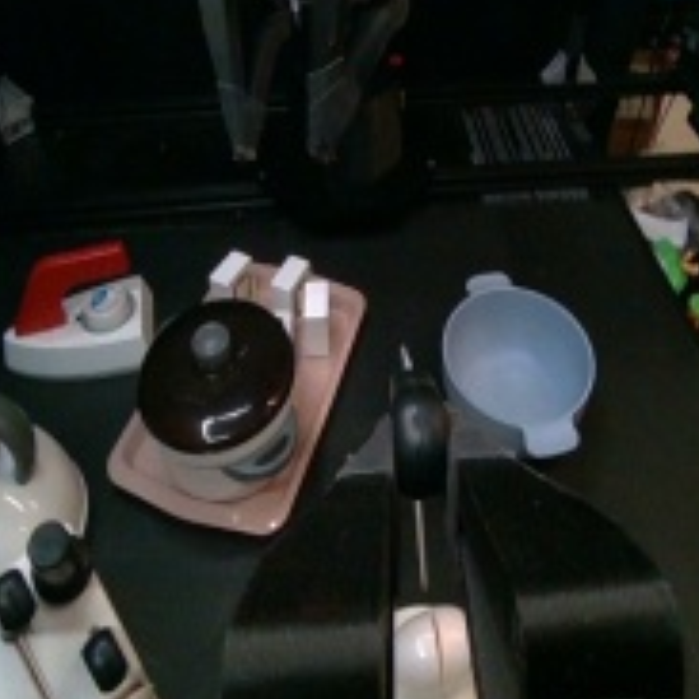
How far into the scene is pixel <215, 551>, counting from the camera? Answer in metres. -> 0.435 metres.
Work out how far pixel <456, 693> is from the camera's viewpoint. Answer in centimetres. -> 35.4 centimetres.
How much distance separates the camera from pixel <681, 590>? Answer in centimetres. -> 40.5 centimetres.
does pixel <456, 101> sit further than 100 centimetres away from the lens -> No.
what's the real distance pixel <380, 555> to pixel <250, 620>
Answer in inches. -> 0.8 inches.
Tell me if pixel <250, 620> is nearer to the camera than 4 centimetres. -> No.
